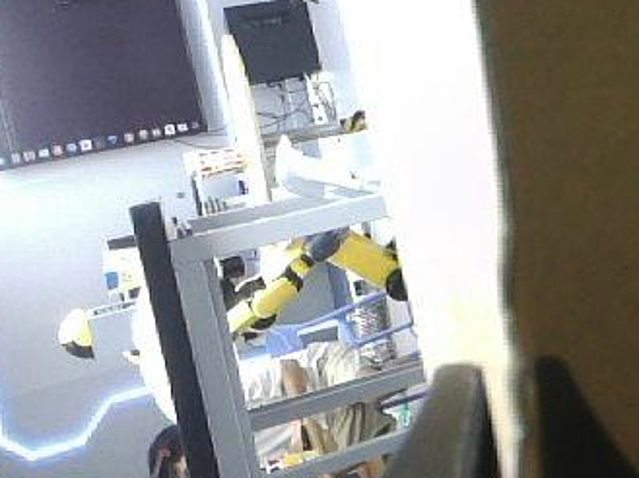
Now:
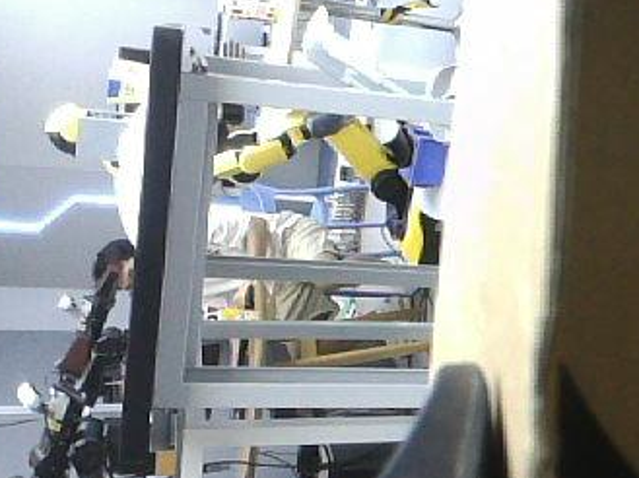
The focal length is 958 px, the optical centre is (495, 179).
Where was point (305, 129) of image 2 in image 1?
[306, 257]
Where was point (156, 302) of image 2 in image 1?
[213, 470]
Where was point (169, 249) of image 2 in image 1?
[211, 416]
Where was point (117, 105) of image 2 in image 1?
[121, 295]
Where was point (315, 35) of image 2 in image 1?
[286, 166]
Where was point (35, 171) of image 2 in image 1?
[63, 387]
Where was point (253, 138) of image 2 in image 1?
[259, 283]
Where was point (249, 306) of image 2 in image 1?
[307, 446]
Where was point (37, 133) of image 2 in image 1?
[53, 348]
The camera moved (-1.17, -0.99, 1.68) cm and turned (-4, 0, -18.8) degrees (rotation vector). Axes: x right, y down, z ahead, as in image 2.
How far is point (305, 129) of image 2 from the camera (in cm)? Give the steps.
Match in image 1: (306, 257)
Lens distortion: small
Corrected for the turn = (306, 257) rotated by (4, 0, 18.8) degrees = (302, 126)
Disparity in x = 302 - 305 = -3 px, too small to triangulate
Depth by eye: about 309.0 cm
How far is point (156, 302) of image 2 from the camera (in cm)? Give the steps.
Match in image 1: (213, 470)
Lens distortion: small
Corrected for the turn = (213, 470) rotated by (4, 0, 18.8) degrees = (150, 296)
Disparity in x = 150 - 156 = -6 px, too small to triangulate
Depth by eye: about 156.4 cm
